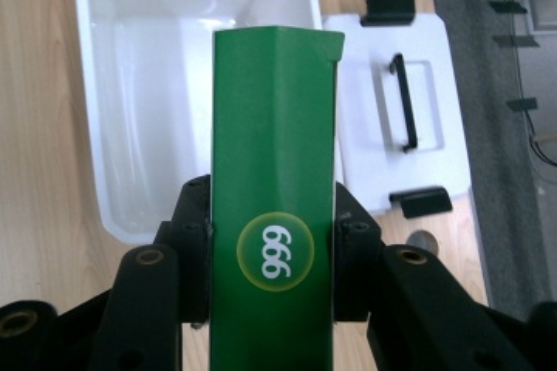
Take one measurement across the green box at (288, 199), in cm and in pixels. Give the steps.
Physical span ≈ 2.9 cm
Endpoints: (212, 197), (333, 201)
Span in pixels = √((333 - 212)² + (201 - 197)²) = 121 px
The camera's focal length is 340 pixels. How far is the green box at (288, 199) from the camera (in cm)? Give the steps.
Distance from the camera = focal length · physical span / span in pixels = 340 · 2.9 / 121 = 8.1 cm
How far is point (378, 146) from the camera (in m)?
0.382
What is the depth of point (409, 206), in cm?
37.1
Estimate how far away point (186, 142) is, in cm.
36.4
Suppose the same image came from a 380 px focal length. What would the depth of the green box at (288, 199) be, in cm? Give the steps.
Distance from the camera = focal length · physical span / span in pixels = 380 · 2.9 / 121 = 9.1 cm
